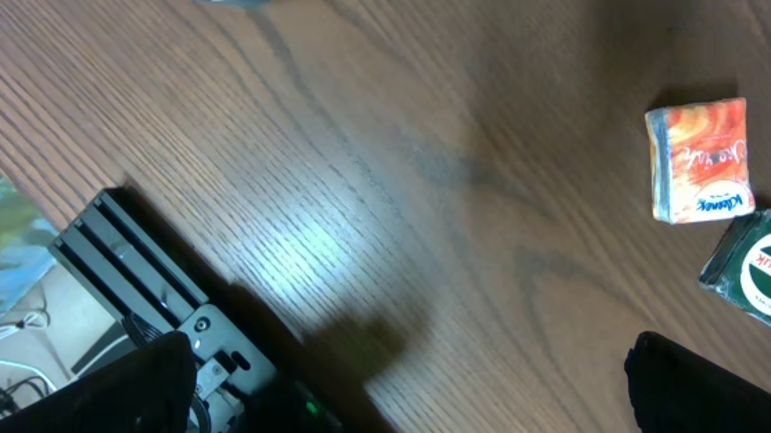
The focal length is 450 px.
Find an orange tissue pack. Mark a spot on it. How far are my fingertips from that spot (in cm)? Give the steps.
Where the fingertips would meet: pixel (402, 360), depth ≈ 9.5 cm
Orange tissue pack: pixel (698, 131), depth ≈ 27.1 cm
Ahead = object depth − fingertip depth = 27.1 − 9.5 = 17.6 cm
Right of the fingertips ≈ 17.8 cm
Down from the fingertips ≈ -7.6 cm
Straight-line distance = √(ahead² + right² + down²) = √(17.6² + 17.8² + (-7.6)²) = 26.2 cm
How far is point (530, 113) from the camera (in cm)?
30.6
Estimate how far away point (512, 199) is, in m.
0.310
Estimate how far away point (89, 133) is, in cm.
32.0
